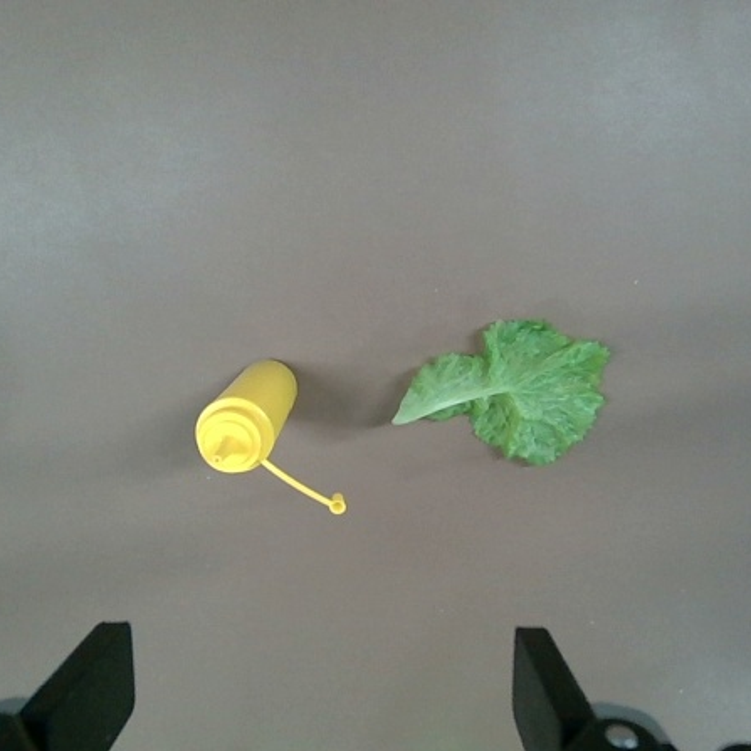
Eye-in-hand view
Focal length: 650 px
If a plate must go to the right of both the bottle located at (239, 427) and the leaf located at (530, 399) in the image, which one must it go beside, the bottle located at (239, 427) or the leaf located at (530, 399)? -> The leaf
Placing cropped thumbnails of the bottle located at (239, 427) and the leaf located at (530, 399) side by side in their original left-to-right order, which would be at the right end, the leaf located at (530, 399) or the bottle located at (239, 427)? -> The leaf
